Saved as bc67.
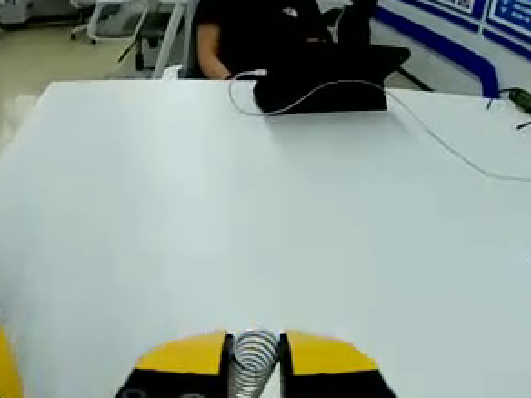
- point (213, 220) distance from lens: 35 centimetres
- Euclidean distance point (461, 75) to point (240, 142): 277 centimetres
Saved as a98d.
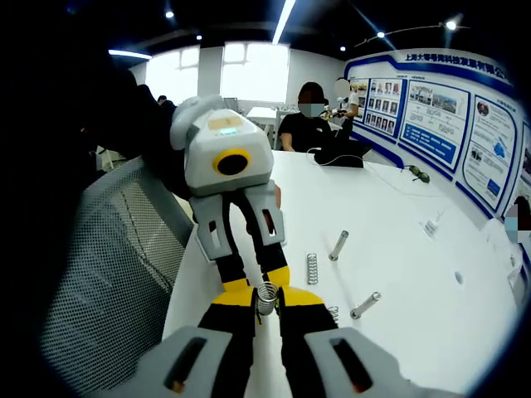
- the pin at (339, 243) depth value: 25 centimetres
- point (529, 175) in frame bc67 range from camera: 51 centimetres
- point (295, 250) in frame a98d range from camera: 28 centimetres
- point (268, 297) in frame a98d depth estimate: 12 centimetres
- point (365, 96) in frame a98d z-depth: 277 centimetres
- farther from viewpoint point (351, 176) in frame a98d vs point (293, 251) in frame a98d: point (351, 176) in frame a98d
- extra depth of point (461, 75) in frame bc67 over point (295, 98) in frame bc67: 205 centimetres
